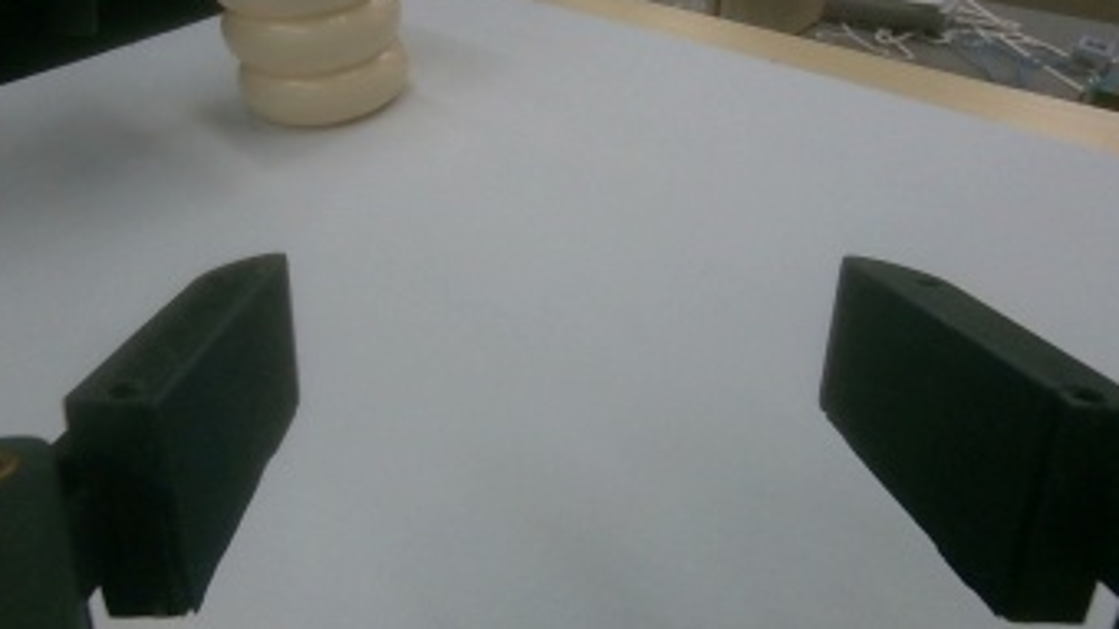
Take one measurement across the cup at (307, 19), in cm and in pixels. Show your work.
Actual size ≈ 9.8 cm
Edges: (222, 30), (398, 8)
Size in pixels = √((398 − 222)² + (30 − 8)²) = 177 px
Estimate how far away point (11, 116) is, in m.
0.449
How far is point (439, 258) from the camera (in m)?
0.313
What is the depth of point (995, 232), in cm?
30.2
